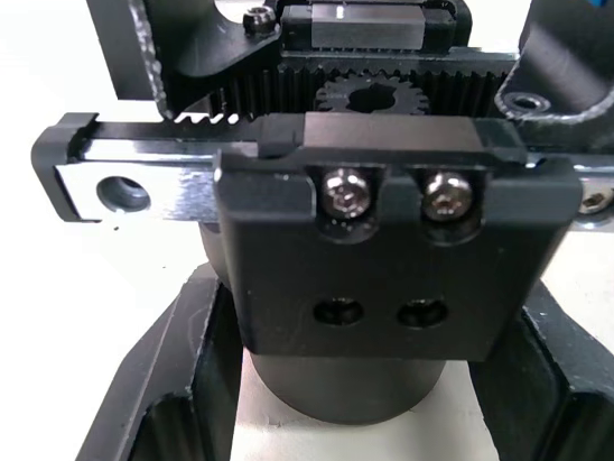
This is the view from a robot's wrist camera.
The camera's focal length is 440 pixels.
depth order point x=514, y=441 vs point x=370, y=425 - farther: point x=370, y=425
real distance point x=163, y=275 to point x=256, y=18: 8 centimeters
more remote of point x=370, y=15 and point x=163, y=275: point x=163, y=275
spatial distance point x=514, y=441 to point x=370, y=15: 7 centimeters
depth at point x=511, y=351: 7 centimeters
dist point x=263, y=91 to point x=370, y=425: 7 centimeters
